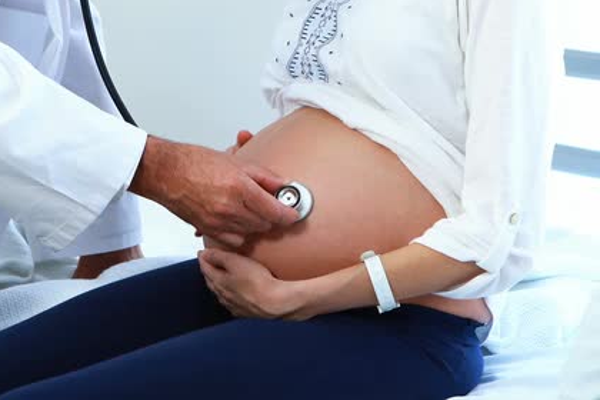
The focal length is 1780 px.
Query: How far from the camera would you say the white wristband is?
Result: 1.70 m
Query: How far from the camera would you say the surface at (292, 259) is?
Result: 1.79 m
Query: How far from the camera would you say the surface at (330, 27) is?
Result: 1.90 m
